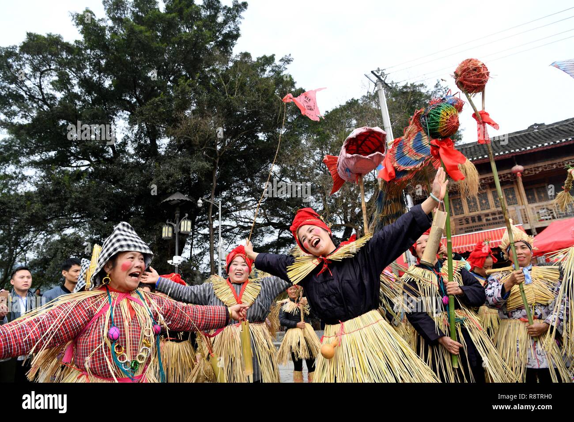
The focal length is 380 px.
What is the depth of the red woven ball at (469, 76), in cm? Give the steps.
Opposite edges: (453, 76), (489, 76)
Physical size: about 24.6 cm
Apparent size = 489 - 453 = 36 px
Depth = focal length * physical size / apparent size = 380 * 24.6 / 36 = 259.7 cm
